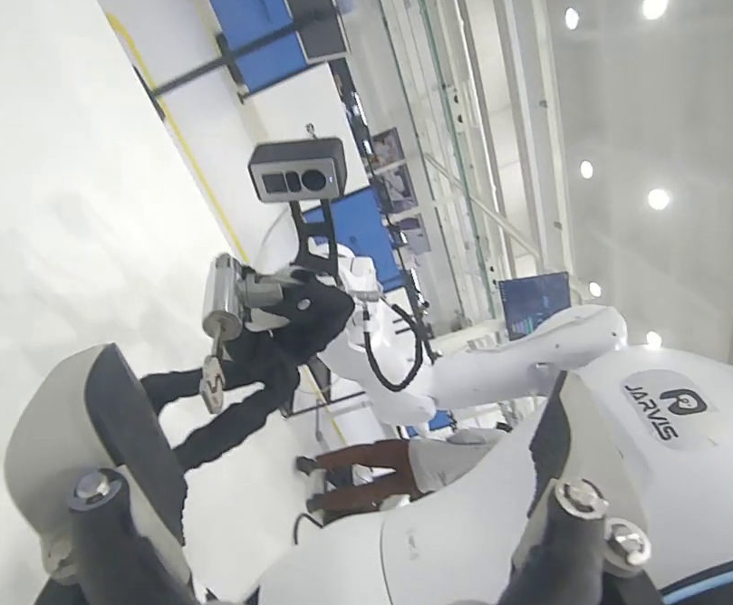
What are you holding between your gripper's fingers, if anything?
nothing
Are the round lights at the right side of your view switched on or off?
The round lights are switched on.
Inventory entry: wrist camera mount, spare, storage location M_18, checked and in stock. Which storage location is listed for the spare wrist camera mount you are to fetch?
M_18
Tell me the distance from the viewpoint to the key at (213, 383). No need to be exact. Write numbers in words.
Twenty-five centimetres
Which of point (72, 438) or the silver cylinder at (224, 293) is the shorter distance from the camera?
Point (72, 438)
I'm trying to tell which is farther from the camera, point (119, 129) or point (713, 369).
Point (119, 129)
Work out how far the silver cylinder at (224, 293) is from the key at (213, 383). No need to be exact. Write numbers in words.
Seven centimetres
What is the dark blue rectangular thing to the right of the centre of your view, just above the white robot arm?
a display screen
